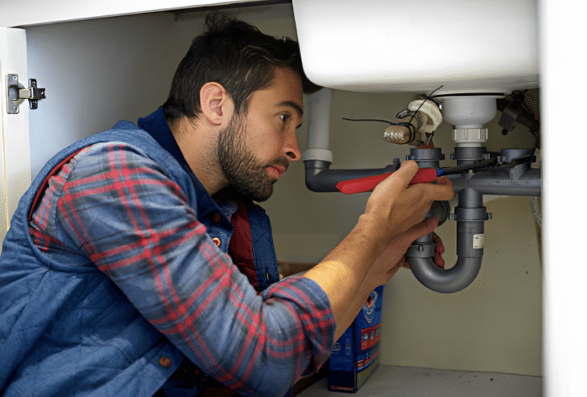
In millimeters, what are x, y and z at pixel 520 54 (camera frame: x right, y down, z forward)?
(306, -194, 743)

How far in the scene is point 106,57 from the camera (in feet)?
4.05

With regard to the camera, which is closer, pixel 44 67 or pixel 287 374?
pixel 287 374

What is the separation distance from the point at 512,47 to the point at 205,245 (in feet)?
1.62

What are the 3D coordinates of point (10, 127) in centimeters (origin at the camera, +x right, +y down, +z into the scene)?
(-49, -12, 96)

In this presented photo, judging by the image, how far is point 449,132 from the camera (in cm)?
127

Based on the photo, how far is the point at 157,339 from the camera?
824 millimetres

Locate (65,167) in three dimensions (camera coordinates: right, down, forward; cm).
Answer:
(-31, -4, 76)

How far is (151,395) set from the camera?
2.58 feet

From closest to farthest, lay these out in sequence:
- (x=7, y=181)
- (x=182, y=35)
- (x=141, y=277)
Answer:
(x=141, y=277), (x=7, y=181), (x=182, y=35)

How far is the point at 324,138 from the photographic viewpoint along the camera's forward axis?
1267 millimetres

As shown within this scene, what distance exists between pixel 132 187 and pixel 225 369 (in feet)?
0.90

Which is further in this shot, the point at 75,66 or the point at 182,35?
the point at 182,35

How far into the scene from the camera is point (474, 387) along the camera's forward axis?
4.04 feet

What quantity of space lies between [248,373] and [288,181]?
765mm

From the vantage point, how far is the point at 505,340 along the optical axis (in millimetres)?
1278

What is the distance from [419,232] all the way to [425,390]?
0.40 m

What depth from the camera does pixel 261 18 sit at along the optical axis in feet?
4.56

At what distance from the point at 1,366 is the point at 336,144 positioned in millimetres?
893

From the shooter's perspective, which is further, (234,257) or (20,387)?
(234,257)

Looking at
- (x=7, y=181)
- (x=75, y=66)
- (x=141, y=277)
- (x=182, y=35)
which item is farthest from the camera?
(x=182, y=35)

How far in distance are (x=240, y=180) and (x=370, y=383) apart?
0.58 m

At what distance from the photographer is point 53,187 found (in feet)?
2.51
